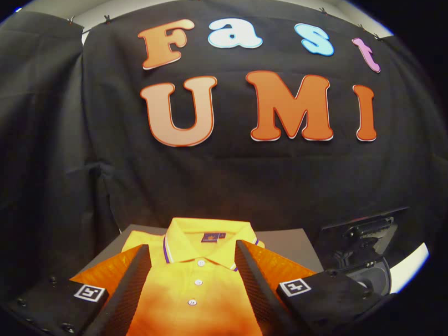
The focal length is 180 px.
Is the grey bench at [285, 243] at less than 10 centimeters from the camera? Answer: no
